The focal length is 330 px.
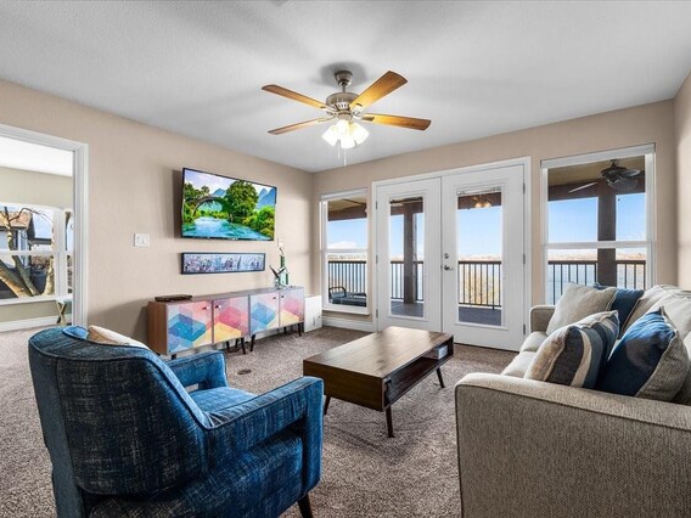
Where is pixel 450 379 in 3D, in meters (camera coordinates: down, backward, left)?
(1.04, -2.87, -0.91)

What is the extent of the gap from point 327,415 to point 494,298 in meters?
2.62

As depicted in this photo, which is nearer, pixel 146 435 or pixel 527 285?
pixel 146 435

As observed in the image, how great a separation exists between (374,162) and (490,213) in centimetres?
174

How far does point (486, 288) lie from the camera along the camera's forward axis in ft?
13.1

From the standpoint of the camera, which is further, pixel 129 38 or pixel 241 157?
pixel 241 157

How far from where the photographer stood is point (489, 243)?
3860 millimetres

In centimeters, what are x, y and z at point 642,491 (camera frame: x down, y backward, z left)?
(54, -77, -70)

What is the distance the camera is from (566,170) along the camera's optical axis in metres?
3.47

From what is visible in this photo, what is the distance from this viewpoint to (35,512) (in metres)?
1.44

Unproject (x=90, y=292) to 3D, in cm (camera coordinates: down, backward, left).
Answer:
(30, -308, 230)

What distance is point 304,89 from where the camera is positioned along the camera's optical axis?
2692 mm

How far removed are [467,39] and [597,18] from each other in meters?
0.71

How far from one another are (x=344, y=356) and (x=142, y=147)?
9.74 feet

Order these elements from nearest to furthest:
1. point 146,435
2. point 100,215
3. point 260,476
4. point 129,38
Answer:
point 146,435 < point 260,476 < point 129,38 < point 100,215

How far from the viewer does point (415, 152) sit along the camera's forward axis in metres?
4.32

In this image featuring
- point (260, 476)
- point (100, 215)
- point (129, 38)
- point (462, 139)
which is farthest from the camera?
point (462, 139)

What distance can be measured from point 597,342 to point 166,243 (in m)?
3.79

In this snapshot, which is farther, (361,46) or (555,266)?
(555,266)

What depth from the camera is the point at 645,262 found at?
3066 mm

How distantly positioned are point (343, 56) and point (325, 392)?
2.18 m

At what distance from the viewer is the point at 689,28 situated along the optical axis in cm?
195

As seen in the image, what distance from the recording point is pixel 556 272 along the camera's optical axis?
3.52 m
